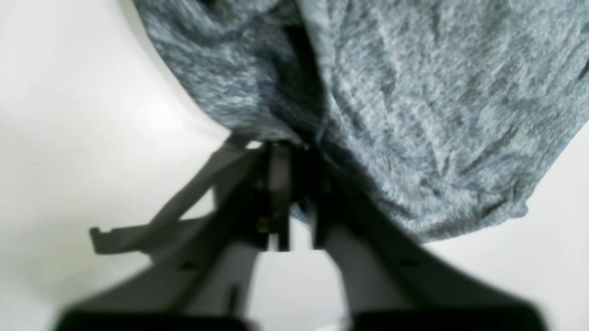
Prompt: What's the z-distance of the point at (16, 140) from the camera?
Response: I'd estimate 9.4 cm.

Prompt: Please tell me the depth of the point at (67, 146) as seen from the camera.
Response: It's 9.8 cm away.

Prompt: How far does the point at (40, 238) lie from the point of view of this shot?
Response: I'd estimate 10.8 cm.

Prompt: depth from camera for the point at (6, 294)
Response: Approximately 11.2 cm.

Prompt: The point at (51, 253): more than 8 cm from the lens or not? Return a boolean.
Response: True

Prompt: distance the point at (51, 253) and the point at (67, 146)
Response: My estimate is 5.3 cm.

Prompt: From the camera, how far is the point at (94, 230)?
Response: Roughly 11.3 cm from the viewpoint.

